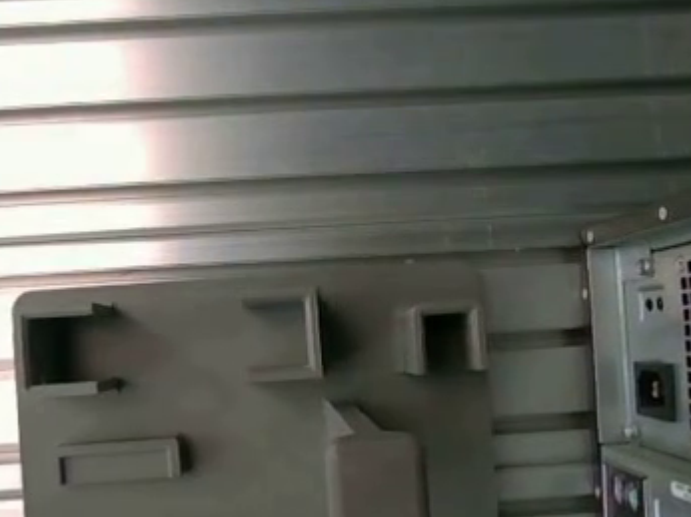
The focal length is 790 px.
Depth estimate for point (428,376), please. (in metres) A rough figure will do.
0.37 m.
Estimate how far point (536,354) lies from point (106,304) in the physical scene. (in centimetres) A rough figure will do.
20 cm.
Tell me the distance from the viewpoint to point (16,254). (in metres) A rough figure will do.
0.37 m.
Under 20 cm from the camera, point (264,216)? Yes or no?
No.
